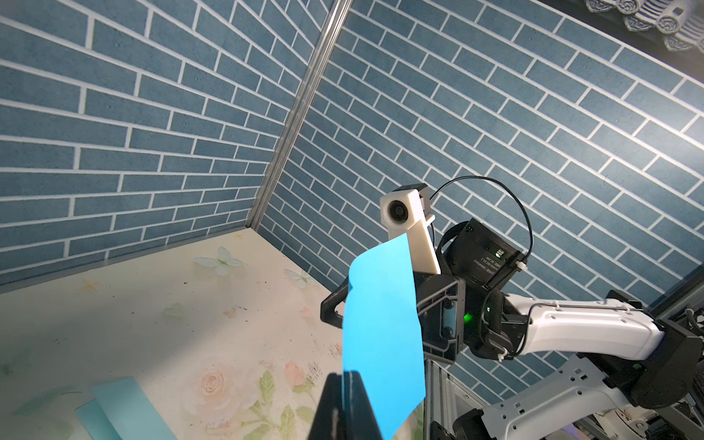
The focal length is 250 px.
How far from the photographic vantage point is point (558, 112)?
540 millimetres

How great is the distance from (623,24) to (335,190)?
681mm

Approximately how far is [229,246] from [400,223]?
1.980 ft

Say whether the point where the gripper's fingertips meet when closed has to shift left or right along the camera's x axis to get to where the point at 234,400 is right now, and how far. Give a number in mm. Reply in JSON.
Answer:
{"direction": "left", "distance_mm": 178}

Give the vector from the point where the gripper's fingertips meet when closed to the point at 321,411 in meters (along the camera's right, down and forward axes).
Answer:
(-0.007, -0.002, -0.023)

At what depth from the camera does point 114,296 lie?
16.88 inches

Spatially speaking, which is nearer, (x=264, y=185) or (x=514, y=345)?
(x=514, y=345)

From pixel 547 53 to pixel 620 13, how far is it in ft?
0.38

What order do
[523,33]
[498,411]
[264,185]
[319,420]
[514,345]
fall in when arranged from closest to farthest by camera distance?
[319,420] < [514,345] < [498,411] < [523,33] < [264,185]

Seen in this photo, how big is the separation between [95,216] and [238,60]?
378 millimetres

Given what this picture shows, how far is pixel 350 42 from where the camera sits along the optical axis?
65.6 cm

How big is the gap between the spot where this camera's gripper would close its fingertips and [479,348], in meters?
0.23

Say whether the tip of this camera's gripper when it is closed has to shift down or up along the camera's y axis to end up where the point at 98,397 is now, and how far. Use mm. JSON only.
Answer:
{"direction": "down", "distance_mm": 147}

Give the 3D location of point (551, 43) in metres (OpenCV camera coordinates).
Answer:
(0.438, -0.380, 0.521)

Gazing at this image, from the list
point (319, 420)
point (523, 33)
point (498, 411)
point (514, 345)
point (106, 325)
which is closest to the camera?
point (319, 420)

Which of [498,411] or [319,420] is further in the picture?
[498,411]

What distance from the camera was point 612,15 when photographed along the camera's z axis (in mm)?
483

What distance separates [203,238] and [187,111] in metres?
0.33

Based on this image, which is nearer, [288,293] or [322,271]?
[288,293]

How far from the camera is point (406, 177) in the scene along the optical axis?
2.215 feet

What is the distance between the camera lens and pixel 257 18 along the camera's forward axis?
0.48m

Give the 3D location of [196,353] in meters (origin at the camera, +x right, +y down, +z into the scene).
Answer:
(-0.255, 0.190, 0.426)

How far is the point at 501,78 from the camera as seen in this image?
0.56m

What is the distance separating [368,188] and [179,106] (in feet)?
1.53

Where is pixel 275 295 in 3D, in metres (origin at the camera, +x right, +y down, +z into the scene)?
(-0.176, 0.146, 0.638)

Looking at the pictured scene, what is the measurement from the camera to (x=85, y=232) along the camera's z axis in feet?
1.42

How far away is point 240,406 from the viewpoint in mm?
397
